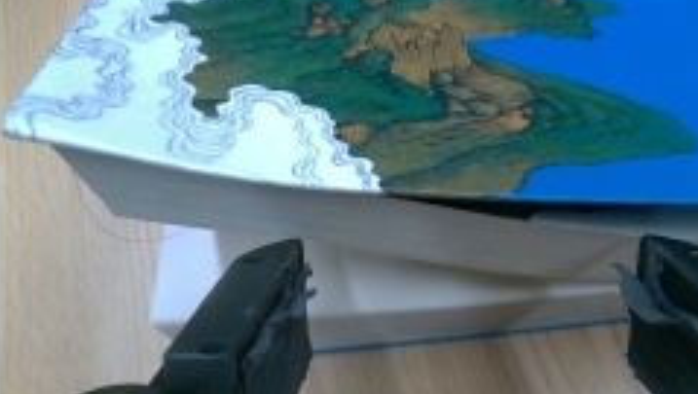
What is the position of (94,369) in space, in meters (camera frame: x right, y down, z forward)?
(-0.052, 0.036, 0.136)

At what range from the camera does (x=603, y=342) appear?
0.419ft

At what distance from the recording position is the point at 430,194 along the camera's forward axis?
0.281ft

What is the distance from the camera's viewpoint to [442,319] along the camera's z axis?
5.03 inches

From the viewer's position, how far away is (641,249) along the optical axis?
0.09 meters

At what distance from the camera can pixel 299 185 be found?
0.275ft

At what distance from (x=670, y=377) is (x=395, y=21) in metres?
0.07

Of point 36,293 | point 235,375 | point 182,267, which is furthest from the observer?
point 36,293

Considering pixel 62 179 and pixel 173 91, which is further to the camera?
pixel 62 179

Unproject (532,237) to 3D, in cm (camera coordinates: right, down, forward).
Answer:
(2.7, 0.6, 9.1)

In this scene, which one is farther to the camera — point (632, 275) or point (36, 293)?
point (36, 293)

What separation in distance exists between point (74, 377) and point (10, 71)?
0.09 metres

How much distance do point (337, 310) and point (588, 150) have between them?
6.0 centimetres

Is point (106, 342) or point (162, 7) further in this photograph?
point (106, 342)

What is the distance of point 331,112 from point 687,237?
0.183ft

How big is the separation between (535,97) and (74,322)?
108 mm

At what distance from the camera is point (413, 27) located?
11.2 cm

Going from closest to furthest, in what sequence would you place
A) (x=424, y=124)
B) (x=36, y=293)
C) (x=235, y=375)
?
(x=235, y=375) → (x=424, y=124) → (x=36, y=293)

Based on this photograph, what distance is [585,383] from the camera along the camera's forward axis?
4.87 inches

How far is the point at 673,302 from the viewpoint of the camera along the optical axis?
83mm

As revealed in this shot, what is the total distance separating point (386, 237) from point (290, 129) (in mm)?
21

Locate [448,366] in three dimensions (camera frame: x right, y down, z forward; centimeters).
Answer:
(2.1, 3.5, 12.9)

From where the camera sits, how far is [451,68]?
10.3cm
